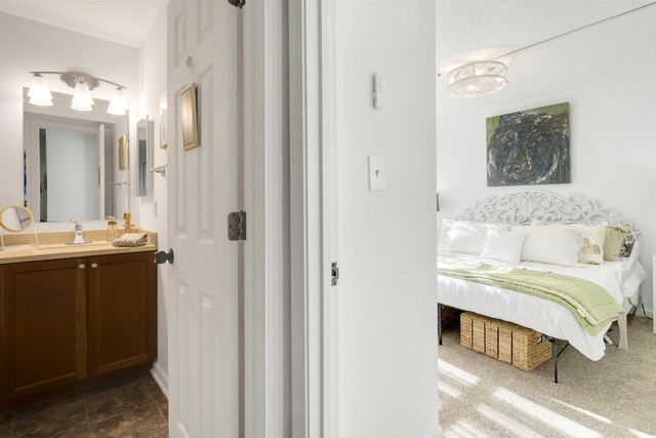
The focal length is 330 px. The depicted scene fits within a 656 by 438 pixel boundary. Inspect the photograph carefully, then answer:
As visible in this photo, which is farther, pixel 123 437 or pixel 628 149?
pixel 628 149

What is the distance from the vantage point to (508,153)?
4.10 meters

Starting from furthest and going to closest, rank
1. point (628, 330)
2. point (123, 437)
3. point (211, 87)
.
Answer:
1. point (628, 330)
2. point (123, 437)
3. point (211, 87)

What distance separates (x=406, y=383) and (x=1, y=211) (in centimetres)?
264

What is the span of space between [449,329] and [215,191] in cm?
279

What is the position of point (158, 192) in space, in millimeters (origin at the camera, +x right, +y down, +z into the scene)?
(-1137, -179, 2217)

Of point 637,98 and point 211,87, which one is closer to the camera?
point 211,87

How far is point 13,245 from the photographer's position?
2201mm

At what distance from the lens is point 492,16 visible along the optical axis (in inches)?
89.3

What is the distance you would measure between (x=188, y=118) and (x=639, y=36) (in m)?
3.40

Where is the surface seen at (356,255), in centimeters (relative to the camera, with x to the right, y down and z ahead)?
(10, 13, 116)

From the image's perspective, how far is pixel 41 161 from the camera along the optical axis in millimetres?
2340

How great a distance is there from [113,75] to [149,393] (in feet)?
7.77

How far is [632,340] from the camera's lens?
285 centimetres

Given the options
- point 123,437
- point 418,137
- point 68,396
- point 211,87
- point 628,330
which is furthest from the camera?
point 628,330

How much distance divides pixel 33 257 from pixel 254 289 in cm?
173

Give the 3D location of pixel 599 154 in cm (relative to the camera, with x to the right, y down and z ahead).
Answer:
(289, -69, 352)

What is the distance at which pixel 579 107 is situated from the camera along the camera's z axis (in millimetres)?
3615

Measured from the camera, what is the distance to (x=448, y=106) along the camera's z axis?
14.2 feet

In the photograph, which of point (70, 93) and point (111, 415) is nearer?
point (111, 415)

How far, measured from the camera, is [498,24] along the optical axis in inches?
92.6

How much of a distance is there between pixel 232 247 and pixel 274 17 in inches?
26.6

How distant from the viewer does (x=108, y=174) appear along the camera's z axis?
8.61 feet
